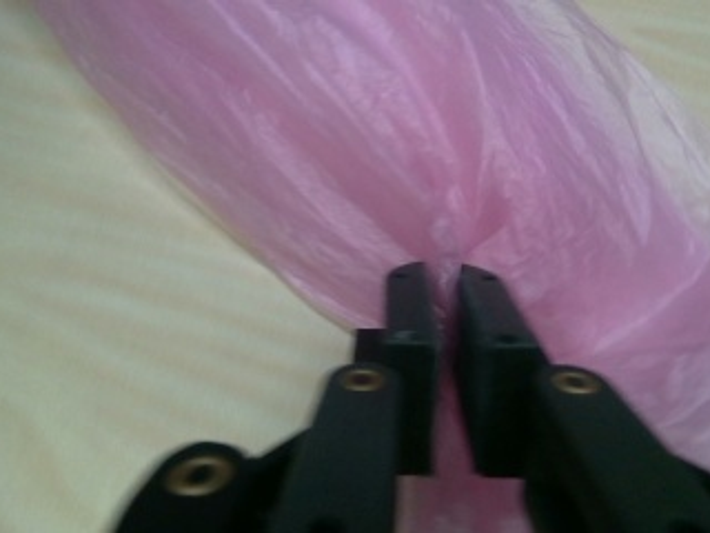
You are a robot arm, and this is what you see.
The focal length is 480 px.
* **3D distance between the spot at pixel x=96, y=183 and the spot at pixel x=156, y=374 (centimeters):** 5.9
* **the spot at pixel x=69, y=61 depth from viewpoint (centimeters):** 15.3
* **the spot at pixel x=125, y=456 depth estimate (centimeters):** 11.1
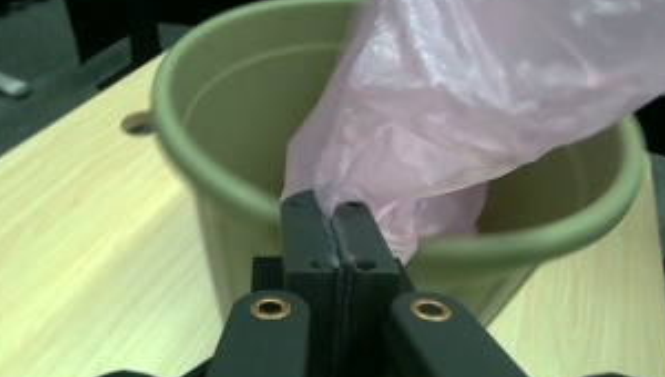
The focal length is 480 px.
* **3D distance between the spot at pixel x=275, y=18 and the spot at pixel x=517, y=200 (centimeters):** 17.8
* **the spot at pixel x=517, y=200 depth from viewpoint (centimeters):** 28.7
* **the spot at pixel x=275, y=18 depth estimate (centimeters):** 29.5
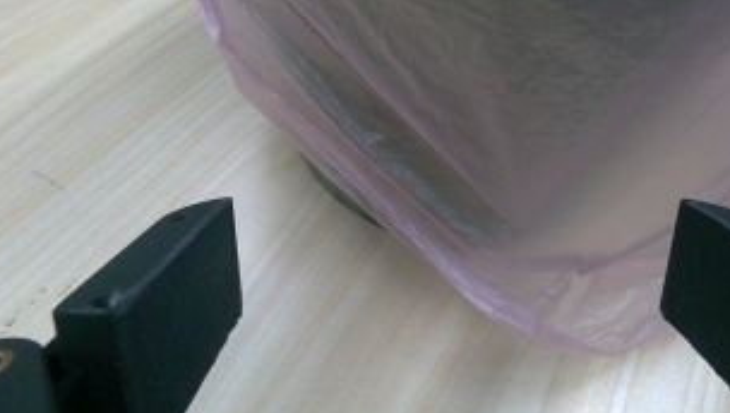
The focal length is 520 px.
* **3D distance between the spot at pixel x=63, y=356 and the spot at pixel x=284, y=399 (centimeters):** 12.6
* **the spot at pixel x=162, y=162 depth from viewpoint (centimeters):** 24.2
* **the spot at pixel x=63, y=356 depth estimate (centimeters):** 6.7
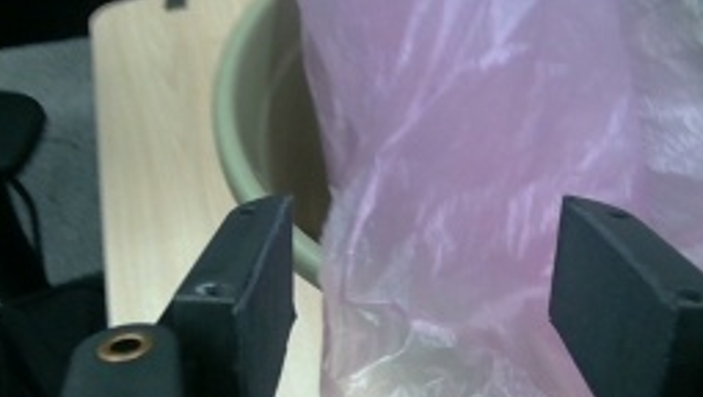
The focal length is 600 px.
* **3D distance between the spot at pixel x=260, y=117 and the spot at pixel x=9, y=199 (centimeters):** 47.5
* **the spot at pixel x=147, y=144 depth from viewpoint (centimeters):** 49.0
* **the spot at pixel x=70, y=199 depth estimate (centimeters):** 135.4
